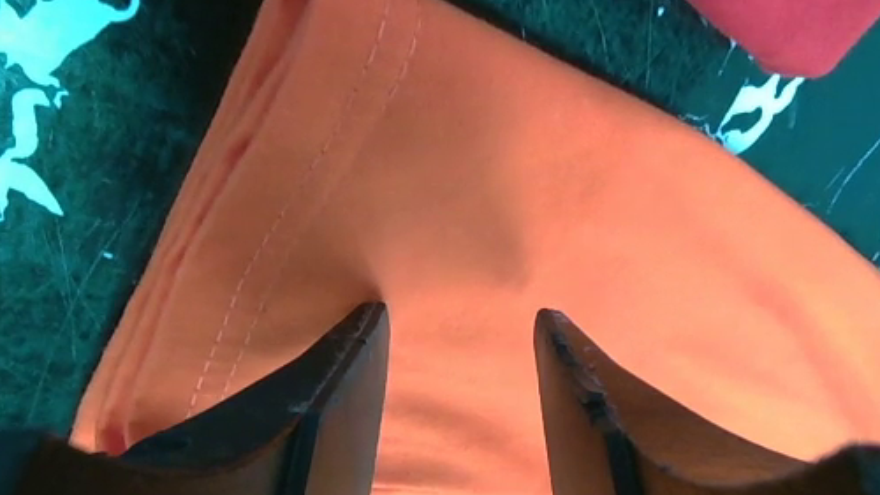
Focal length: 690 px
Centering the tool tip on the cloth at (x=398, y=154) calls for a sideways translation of 1.1 centimeters to the left.
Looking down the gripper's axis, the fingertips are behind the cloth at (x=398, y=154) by 1.0 centimeters.
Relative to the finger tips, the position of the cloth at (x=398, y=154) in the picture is higher.
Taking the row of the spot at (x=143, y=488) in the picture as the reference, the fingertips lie above it.
